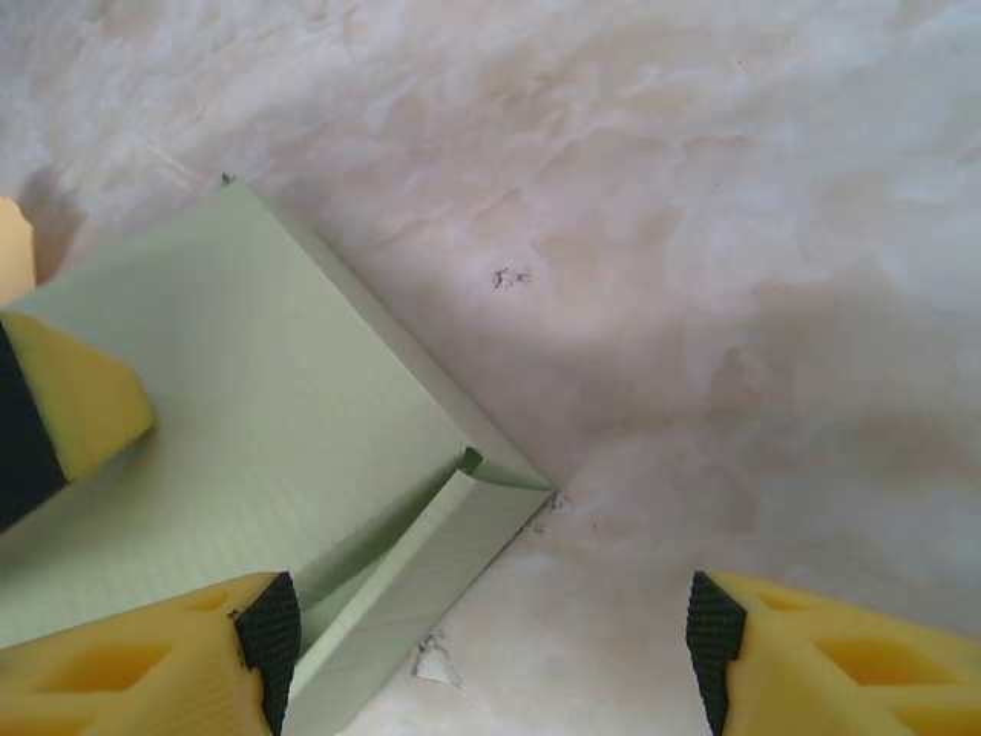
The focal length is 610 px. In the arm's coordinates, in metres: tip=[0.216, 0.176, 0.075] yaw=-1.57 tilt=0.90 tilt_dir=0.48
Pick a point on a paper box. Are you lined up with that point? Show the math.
Paper box: at (314, 451)
Where the gripper would land, going straight down: (625, 590)
Error right in the picture ~ -0.056 m
Error up in the picture ~ 0.031 m
Picture right, in the arm's axes = (cos(yaw), sin(yaw)) = (cos(-1.57), sin(-1.57)) = (0.001, -1.000)
Picture up, in the arm's axes = (-sin(yaw), cos(yaw)) = (1.000, 0.001)
Move = error right * picture right + error up * picture up = -0.056 * (0.001, -1.000) + 0.031 * (1.000, 0.001) = (0.031, 0.056) m
Goal = tip + move = (0.216, 0.176) + (0.031, 0.056) = (0.247, 0.232) m
Distance to move = sqrt(0.031**2 + 0.056**2) = 0.064 m
Lined up (within 0.02 m)? 0.064 >= 0.02, so no
